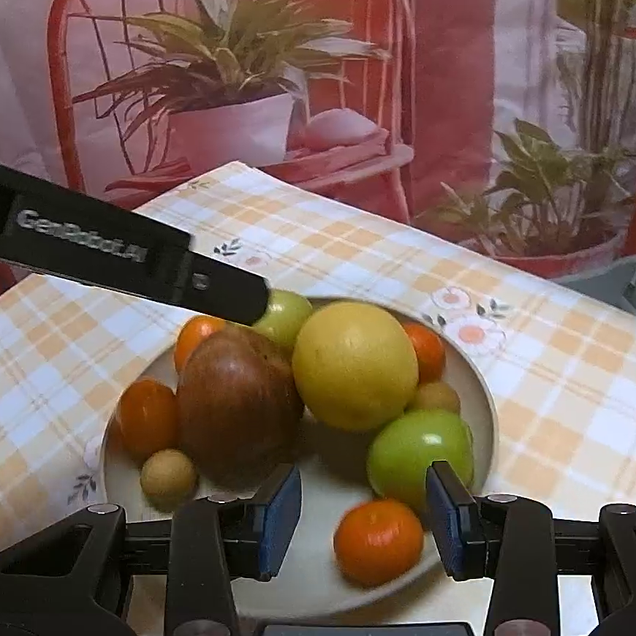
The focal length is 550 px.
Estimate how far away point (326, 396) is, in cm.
23.2
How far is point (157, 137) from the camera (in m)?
0.555
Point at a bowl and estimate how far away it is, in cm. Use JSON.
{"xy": [308, 589], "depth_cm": 21.6}
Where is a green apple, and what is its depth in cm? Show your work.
Pixel: (422, 437)
Endpoints: (373, 489), (469, 429)
Span in the image = sqrt((469 - 373)^2 + (489 - 429)^2) = 113 px
Actual span ≈ 4.9 cm
Distance = focal length * actual span / span in the image = 550 * 4.9 / 113 = 23.8 cm
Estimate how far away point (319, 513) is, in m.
0.248
